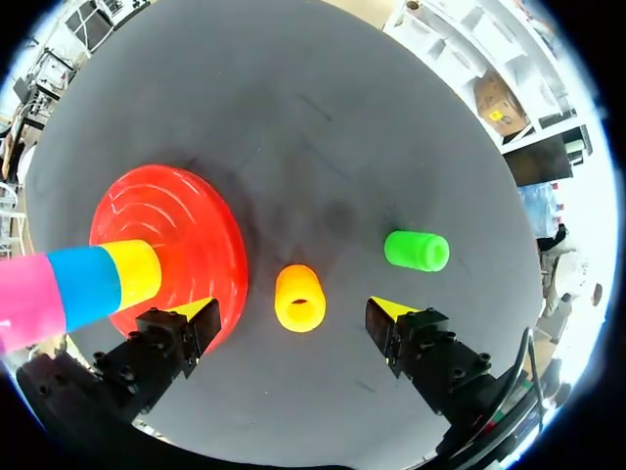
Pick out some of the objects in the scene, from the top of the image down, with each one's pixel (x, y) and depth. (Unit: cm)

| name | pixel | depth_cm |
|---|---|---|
| red round plastic base | [198, 243] | 12.8 |
| green plastic cylinder | [420, 251] | 11.0 |
| yellow plastic ring | [137, 264] | 10.6 |
| yellow plastic ring | [299, 299] | 10.7 |

